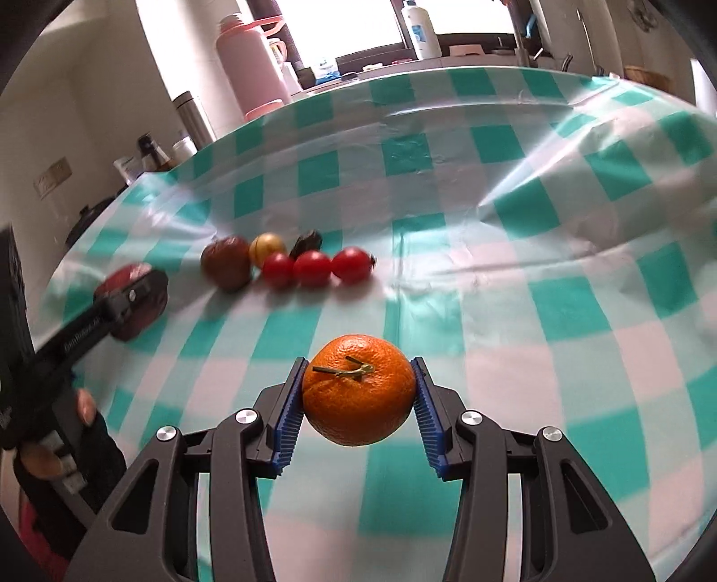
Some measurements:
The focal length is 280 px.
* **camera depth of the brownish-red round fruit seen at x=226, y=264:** 0.27 m
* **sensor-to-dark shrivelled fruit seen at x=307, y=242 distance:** 0.28 m
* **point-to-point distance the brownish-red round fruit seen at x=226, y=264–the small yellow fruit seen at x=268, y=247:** 0.05 m
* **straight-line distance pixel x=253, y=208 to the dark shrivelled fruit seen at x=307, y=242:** 0.14 m
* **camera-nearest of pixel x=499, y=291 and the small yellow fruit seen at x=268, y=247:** pixel x=499, y=291
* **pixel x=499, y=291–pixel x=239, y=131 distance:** 0.43 m
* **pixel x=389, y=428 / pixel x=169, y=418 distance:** 0.22 m
